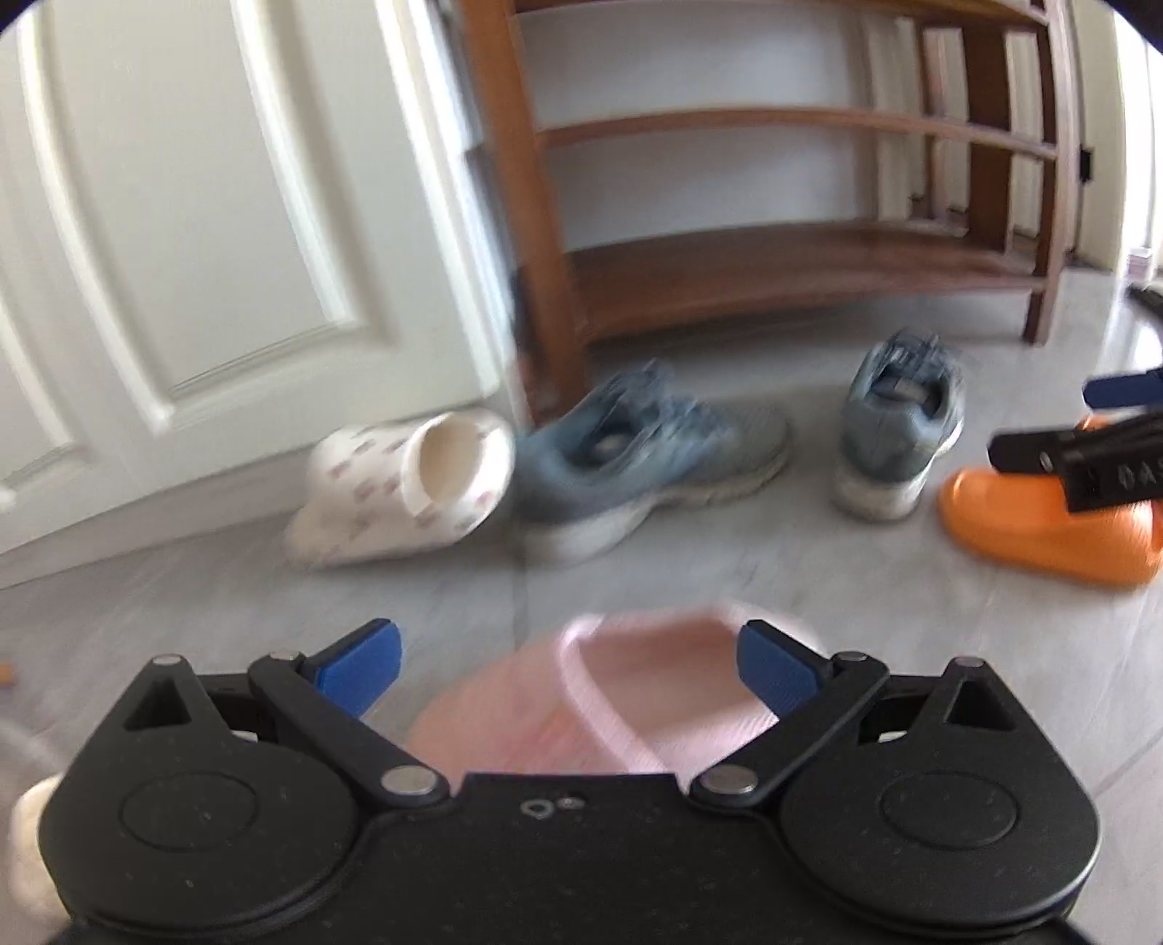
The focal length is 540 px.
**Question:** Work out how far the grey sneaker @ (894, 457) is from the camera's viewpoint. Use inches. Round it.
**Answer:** 13 inches.

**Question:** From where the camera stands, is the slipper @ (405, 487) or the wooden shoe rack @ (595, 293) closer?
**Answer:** The slipper.

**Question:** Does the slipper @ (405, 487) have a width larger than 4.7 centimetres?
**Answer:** Yep.

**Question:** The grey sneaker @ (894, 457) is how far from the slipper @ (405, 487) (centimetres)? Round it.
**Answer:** 34 centimetres.

